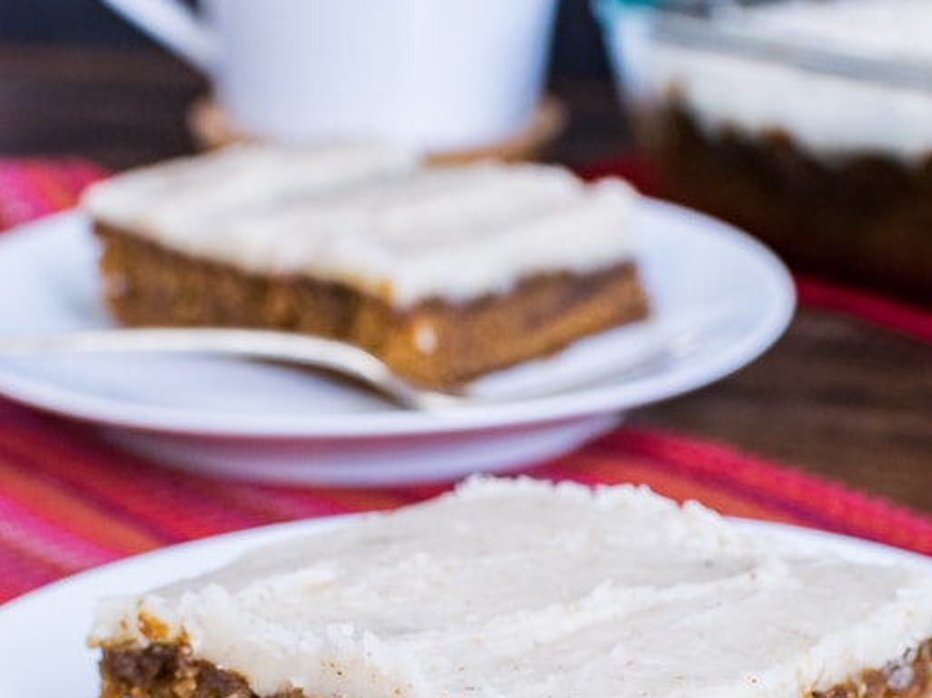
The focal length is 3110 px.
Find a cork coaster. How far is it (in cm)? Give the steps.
Pixel: (504, 149)
Edges: (189, 127), (555, 138)
Apparent size = sqrt((555 - 189)^2 + (138 - 127)^2) = 366 px
Physical size: about 8.0 cm
Depth = focal length * physical size / apparent size = 3110 * 8.0 / 366 = 68.0 cm
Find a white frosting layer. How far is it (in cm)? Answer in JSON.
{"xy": [552, 631], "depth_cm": 40.8}
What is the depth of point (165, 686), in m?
0.420
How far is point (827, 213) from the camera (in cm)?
59.8
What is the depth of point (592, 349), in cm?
55.7
